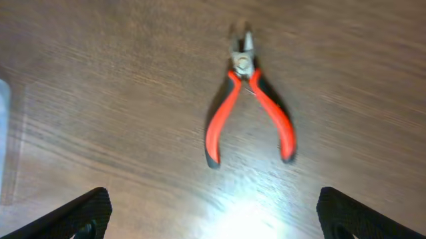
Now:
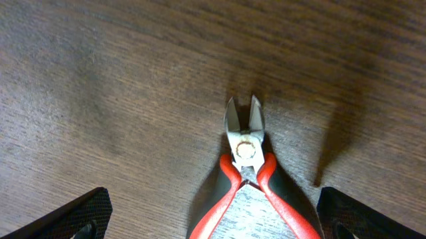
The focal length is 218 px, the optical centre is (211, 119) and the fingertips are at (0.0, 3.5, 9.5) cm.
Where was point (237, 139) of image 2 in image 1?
[237, 56]
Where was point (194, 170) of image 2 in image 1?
[210, 85]
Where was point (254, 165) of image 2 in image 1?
[249, 73]
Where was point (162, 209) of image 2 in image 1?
[188, 117]
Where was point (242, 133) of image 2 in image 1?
[240, 51]
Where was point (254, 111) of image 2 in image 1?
[248, 39]
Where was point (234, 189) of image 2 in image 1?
[236, 89]
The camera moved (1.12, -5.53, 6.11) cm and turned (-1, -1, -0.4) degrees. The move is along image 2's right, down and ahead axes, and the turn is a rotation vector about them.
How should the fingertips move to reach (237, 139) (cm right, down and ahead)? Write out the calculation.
Match in image 1: (237, 56)
Lens distortion: small
With the camera's turn undone = (237, 56) rotated by (1, 1, 0.4) degrees = (241, 52)
Disparity in y = 52 - 139 = -87 px
Pixels from centre = 52 - 119 = -67 px
Depth = (focal length * move down - pixels from centre * move ahead) / disparity = (218 * (-5.53) - (-67) * 6.11) / (-87) = (-1205.54 - (-409.37)) / (-87) = -796.17 / (-87) = 9.2 cm
Right of the camera = (x - centre x) * depth / focal length = (237 - 211) * 9.2 / 218 = 1.1 cm
Down from the camera = (y - centre y) * depth / focal length = (139 - 119) * 9.2 / 218 = 0.8 cm
From the fingertips = (right, down, depth) - fingertips = (1.1, 0.8, 9.2) - (0.0, 3.5, 9.5) = (1.1, -2.7, -0.3) cm
Would closing now pinch that exact spot? no
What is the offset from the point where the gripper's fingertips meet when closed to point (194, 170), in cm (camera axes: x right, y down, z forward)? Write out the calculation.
Match in image 1: (210, 85)
Lens distortion: small
With the camera's turn undone = (210, 85) rotated by (1, 1, 0.4) degrees = (214, 81)
Disparity in y = 81 - 170 = -89 px
Pixels from centre = 81 - 119 = -38 px
Depth = (focal length * move down - pixels from centre * move ahead) / disparity = (218 * (-5.53) - (-38) * 6.11) / (-89) = (-1205.54 - (-232.18)) / (-89) = -973.36 / (-89) = 10.9 cm
Right of the camera = (x - centre x) * depth / focal length = (194 - 211) * 10.9 / 218 = -0.9 cm
Down from the camera = (y - centre y) * depth / focal length = (170 - 119) * 10.9 / 218 = 2.5 cm
From the fingertips = (right, down, depth) - fingertips = (-0.9, 2.5, 10.9) - (0.0, 3.5, 9.5) = (-0.9, -1.0, 1.4) cm
Would closing now pinch that exact spot? no
